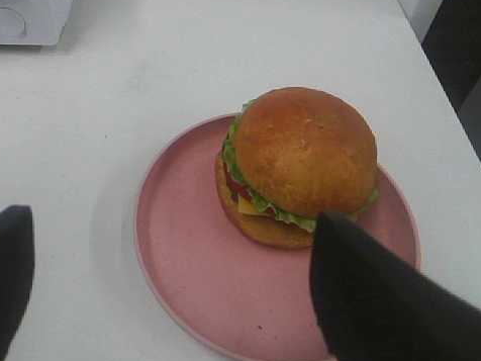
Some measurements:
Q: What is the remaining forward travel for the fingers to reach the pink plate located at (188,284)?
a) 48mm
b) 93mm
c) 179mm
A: c
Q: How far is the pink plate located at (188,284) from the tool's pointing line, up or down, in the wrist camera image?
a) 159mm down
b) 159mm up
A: a
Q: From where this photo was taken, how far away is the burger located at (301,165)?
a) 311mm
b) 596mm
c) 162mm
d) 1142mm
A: a
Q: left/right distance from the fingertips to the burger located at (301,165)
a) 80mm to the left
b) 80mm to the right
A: b
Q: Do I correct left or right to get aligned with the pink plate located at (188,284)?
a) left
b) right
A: b
